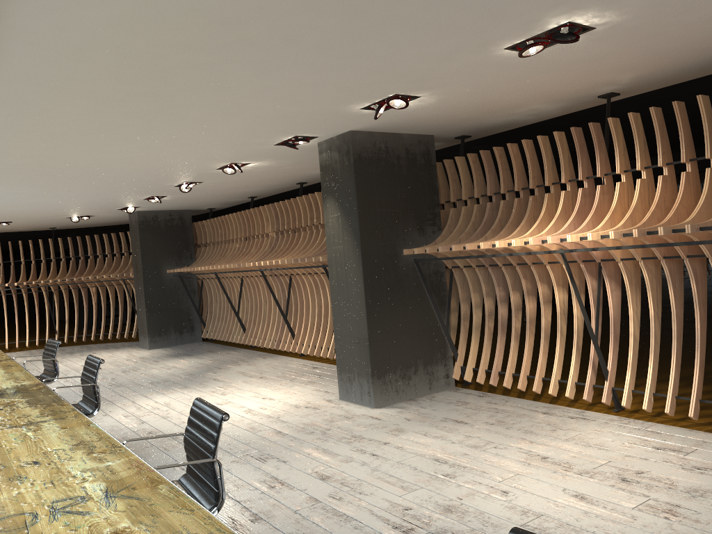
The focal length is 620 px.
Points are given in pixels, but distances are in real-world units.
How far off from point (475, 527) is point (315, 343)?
612 centimetres

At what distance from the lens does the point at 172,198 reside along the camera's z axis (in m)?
10.7

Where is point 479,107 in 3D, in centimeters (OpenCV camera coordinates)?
(112, -135, 559)

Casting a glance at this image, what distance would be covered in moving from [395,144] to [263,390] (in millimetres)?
3338

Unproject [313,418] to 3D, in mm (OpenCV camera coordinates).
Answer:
(-406, 1564, 5957)

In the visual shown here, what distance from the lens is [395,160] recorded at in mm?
6432

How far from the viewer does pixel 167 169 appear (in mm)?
7544

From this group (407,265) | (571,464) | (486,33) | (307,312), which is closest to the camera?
(486,33)

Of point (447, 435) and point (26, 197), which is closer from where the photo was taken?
point (447, 435)

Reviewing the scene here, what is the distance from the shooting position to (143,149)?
6225 millimetres

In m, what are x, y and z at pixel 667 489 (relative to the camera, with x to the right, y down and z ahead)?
(1.85, 1.38, 3.65)

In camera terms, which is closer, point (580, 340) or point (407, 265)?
point (580, 340)

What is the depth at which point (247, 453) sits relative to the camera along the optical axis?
5023mm

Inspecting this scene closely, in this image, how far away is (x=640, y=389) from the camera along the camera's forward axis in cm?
607

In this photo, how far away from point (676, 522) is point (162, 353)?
32.4 feet

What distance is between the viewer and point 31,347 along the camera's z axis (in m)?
14.8

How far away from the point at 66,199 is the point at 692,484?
359 inches

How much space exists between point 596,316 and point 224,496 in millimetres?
3665

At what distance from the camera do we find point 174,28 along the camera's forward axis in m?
3.17

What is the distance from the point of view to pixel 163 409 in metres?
6.86

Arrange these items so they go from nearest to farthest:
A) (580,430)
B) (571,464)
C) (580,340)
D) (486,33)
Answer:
1. (486,33)
2. (571,464)
3. (580,430)
4. (580,340)

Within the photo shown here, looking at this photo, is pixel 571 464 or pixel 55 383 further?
pixel 55 383

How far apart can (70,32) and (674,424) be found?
16.4ft
